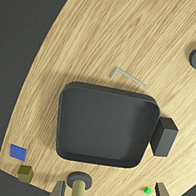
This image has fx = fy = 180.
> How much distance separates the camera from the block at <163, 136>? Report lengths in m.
Its depth is about 0.435 m.
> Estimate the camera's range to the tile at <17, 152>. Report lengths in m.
The camera is 0.547 m from the tile at <17, 152>.
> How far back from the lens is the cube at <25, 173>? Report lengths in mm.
It's roughly 544 mm from the lens.
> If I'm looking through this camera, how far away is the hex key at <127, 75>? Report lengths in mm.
Its depth is about 430 mm.
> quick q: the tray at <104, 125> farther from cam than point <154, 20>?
Yes.
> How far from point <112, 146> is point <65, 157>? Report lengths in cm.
Around 14.5 cm.
